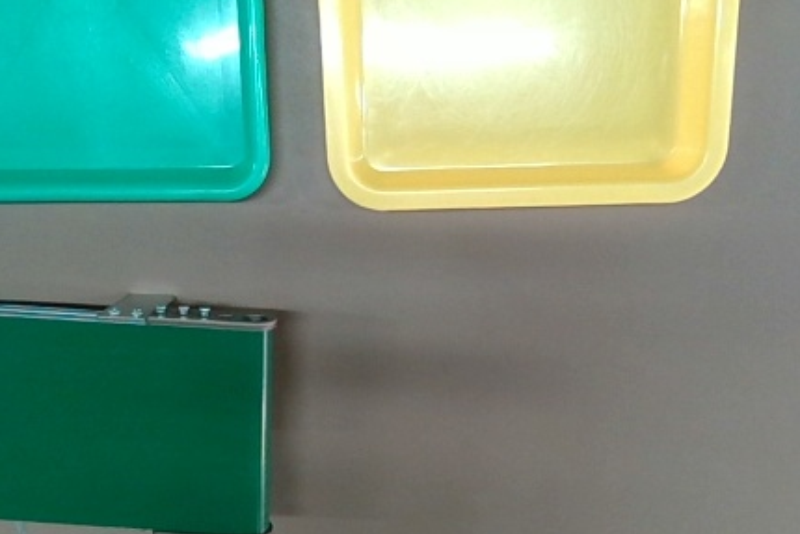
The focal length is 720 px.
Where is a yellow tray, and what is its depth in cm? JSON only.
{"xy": [533, 15], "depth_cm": 47.9}
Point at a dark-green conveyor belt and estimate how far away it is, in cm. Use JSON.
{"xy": [13, 408], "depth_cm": 48.2}
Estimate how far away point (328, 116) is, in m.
0.473
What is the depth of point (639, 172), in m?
0.493
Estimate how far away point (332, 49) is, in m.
0.464
